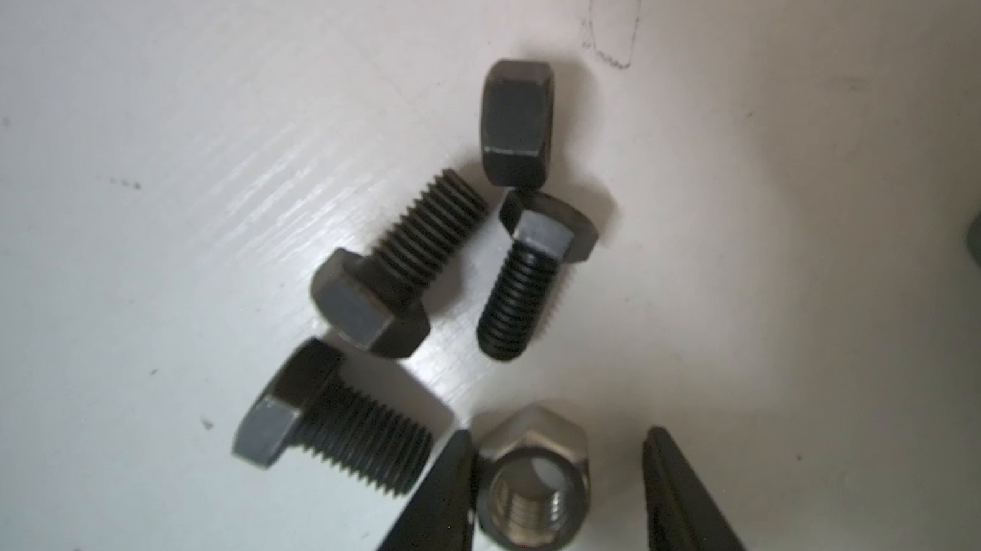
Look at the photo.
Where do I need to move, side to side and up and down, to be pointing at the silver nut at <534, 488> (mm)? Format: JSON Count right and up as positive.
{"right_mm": -4, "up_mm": -5}

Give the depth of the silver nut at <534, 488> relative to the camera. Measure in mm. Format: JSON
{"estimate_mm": 95}

